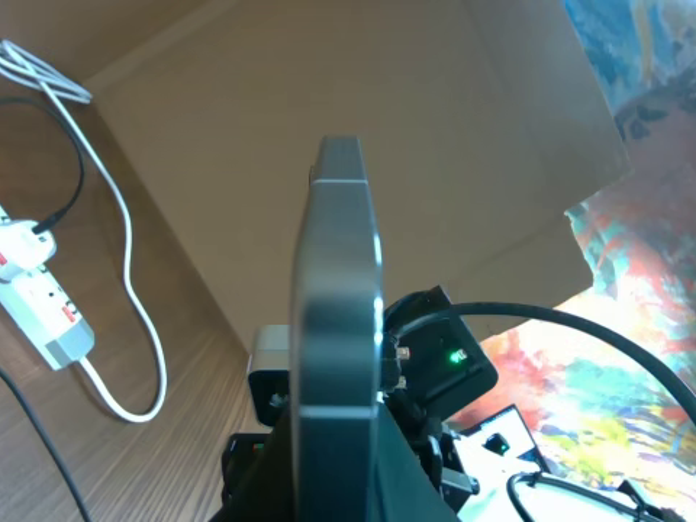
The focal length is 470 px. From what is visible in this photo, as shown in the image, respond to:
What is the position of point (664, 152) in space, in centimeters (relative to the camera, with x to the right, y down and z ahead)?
(138.8, -47.3, 208.1)

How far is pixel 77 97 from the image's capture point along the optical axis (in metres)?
0.747

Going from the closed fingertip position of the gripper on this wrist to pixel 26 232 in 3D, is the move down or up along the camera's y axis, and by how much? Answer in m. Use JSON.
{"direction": "up", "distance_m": 0.061}

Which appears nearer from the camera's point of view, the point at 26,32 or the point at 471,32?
the point at 26,32

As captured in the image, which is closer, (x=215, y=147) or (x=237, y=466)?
(x=237, y=466)

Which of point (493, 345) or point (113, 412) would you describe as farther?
point (493, 345)

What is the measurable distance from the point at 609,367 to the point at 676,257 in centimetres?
62.9

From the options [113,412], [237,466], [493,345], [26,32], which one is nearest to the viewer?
[237,466]

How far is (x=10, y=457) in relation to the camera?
38.0cm

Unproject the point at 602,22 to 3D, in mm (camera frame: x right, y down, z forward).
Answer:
(1093, -1025, 2033)

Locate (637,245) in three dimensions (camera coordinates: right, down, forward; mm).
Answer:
(1316, -69, 2161)

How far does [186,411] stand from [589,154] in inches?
29.76

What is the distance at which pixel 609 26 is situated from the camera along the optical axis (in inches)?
80.08

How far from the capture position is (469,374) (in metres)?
0.278

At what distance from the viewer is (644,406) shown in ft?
7.971

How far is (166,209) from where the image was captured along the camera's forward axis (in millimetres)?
865

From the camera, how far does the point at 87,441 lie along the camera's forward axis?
1.511 feet

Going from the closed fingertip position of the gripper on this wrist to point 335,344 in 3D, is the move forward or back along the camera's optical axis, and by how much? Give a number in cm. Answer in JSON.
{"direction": "back", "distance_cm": 3.9}

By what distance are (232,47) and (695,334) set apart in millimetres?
2428

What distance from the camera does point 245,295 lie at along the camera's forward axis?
90.3 cm

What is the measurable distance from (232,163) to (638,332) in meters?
2.188

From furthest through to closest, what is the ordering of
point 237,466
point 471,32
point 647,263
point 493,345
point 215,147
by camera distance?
point 493,345 → point 647,263 → point 215,147 → point 471,32 → point 237,466

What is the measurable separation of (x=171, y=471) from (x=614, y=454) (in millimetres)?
2654

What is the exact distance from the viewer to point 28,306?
0.444 metres

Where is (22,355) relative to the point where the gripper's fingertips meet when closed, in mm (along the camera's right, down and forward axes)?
(-309, 57, 343)

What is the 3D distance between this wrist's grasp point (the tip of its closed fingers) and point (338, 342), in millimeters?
46

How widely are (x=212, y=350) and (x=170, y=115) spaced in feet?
1.372
